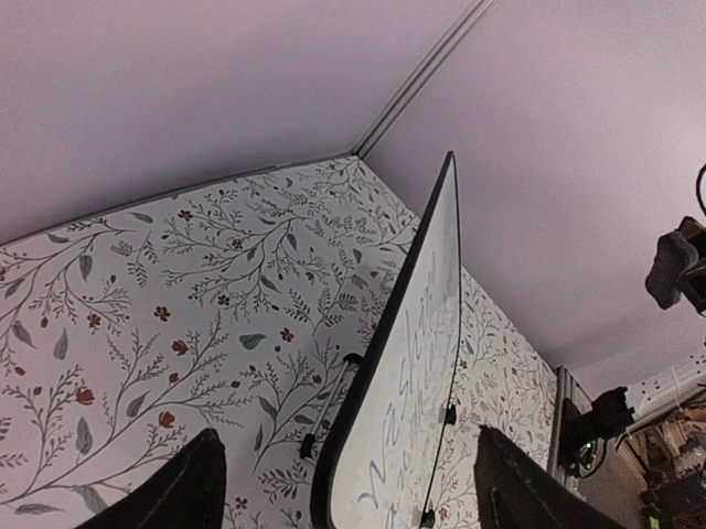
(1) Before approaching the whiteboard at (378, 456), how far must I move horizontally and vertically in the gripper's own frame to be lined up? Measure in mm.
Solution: right by 13 and down by 60
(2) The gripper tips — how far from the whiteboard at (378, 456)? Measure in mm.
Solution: 73
